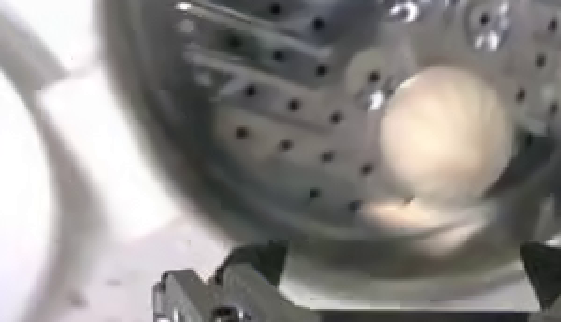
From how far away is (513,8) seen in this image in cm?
33.7

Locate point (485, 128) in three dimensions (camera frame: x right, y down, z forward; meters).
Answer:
(0.107, -0.017, 0.307)

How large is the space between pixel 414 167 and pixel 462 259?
0.053m

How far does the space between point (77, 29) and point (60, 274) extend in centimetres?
18.8

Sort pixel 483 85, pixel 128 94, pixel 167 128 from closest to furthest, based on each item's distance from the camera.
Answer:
pixel 128 94, pixel 167 128, pixel 483 85

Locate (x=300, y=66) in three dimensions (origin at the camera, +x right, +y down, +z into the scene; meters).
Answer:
(0.012, -0.052, 0.338)

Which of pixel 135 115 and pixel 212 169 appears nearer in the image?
pixel 135 115

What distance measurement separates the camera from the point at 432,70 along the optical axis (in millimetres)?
326

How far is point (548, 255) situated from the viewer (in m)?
0.210

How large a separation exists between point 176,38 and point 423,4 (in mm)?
136

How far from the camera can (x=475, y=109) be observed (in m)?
0.308

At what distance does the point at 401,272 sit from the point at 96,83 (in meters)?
0.168

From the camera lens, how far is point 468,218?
1.112 ft

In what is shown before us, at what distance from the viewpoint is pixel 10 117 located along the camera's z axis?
1.489 feet

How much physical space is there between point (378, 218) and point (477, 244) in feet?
0.202

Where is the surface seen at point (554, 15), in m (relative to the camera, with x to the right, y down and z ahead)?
(0.163, -0.086, 0.340)

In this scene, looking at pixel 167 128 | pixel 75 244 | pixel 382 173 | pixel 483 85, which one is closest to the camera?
pixel 167 128

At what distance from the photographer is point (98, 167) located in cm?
29.5

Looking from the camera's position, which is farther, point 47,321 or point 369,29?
point 47,321

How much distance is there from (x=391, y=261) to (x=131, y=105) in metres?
0.149

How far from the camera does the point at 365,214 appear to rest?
0.356 meters

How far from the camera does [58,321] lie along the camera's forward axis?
20.41 inches

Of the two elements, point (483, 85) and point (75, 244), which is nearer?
point (483, 85)
